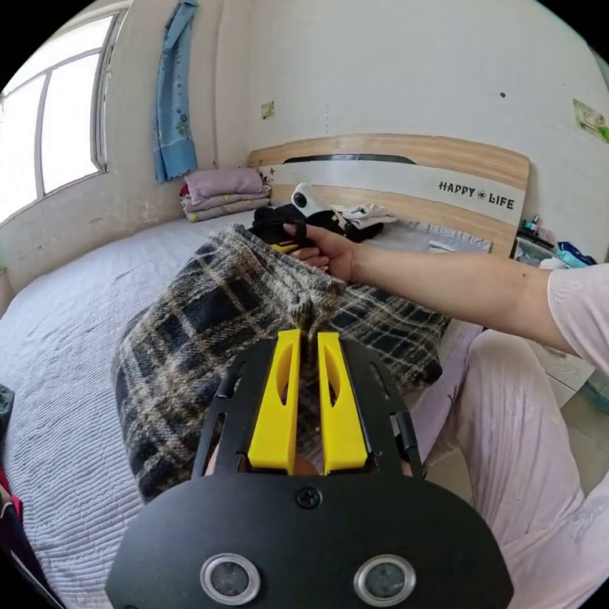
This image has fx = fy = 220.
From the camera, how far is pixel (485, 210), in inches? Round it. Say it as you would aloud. thirty-two inches
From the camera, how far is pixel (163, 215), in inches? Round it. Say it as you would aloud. seventy-two inches
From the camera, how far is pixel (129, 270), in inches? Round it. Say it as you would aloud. thirty-four inches
